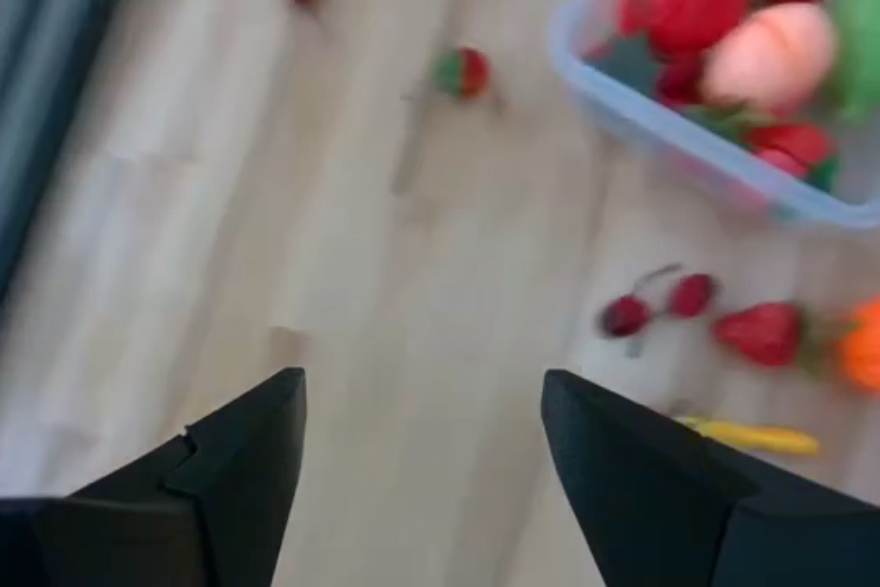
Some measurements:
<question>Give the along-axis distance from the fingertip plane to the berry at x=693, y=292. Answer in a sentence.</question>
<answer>The forward offset of the berry at x=693, y=292 from the gripper's fingertips along the gripper's axis is 6.1 inches.</answer>
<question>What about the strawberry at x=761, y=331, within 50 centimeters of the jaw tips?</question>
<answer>yep</answer>
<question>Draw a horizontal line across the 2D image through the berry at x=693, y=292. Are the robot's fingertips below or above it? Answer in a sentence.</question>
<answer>The robot's fingertips appear below the berry at x=693, y=292 in the 2D image.</answer>
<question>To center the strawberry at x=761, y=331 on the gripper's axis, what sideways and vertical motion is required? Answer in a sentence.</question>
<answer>It's 6.8 inches right and 1.7 inches down in the gripper's frame.</answer>
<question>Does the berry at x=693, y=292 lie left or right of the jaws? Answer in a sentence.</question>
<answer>To center on the berry at x=693, y=292, the arm must translate right.</answer>
